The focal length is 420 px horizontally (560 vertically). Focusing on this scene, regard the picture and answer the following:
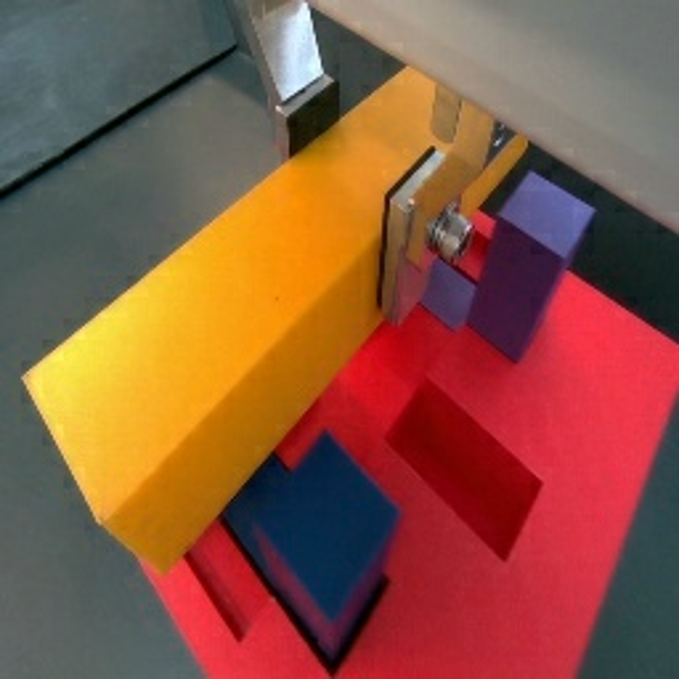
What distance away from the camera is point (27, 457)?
0.24 meters

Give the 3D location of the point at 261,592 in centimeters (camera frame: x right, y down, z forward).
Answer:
(-2.9, 7.7, 16.6)

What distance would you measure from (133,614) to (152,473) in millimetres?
158

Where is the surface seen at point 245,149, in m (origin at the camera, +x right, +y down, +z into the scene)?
(-0.078, -0.129, 0.374)

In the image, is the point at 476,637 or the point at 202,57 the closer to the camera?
the point at 476,637

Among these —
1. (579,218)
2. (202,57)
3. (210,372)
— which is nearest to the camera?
(210,372)

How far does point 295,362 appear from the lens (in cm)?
10.9

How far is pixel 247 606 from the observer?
164 mm

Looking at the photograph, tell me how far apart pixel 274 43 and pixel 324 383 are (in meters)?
0.08

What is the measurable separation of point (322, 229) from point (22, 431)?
0.778 ft

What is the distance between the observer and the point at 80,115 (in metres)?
0.38

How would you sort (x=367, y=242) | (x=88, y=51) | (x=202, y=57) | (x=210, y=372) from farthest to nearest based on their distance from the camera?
(x=202, y=57) → (x=88, y=51) → (x=367, y=242) → (x=210, y=372)

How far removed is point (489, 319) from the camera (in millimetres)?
203

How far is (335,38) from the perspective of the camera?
0.39 m

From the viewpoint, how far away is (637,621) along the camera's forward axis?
201mm

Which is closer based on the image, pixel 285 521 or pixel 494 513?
pixel 285 521

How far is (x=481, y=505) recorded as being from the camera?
0.716 ft

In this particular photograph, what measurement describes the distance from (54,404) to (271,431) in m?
0.05

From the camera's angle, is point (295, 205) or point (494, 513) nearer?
point (295, 205)

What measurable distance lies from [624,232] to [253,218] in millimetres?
261

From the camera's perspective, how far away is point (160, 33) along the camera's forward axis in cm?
41.2

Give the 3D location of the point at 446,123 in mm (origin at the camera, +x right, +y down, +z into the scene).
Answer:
(33, -47, 120)

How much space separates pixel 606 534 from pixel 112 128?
44.4 cm
